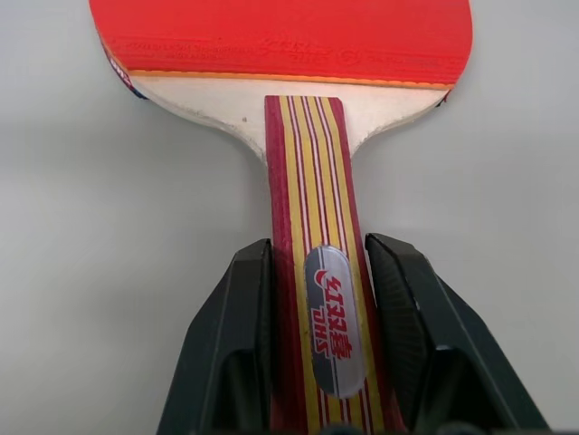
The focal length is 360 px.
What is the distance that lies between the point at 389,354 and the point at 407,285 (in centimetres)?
1.8

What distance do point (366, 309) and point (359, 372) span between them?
1.4cm

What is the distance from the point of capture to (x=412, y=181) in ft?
0.415

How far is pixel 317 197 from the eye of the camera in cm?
9.1

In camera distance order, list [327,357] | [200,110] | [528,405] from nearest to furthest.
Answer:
[528,405], [327,357], [200,110]

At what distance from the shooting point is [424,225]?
12.0cm

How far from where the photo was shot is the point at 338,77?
11.4 cm

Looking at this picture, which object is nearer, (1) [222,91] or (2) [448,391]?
(2) [448,391]

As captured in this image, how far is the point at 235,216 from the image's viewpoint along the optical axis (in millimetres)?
112

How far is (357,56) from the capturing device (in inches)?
4.58

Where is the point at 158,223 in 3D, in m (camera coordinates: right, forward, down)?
(-0.037, 0.106, 0.002)

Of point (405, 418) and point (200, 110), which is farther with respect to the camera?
point (200, 110)

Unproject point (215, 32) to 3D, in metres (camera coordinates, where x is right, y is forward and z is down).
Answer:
(-0.021, 0.110, -0.058)

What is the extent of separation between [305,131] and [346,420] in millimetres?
70

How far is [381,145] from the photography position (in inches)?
5.18

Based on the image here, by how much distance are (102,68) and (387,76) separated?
0.318ft

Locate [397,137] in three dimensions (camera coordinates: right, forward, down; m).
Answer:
(0.042, 0.133, -0.030)

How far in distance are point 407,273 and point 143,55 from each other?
9.5 centimetres

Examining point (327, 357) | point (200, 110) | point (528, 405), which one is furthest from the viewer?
point (200, 110)

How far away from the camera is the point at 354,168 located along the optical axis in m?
0.127

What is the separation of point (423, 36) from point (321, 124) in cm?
5.7

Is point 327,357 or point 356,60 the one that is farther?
point 356,60

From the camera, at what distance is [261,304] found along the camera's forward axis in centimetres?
6.7
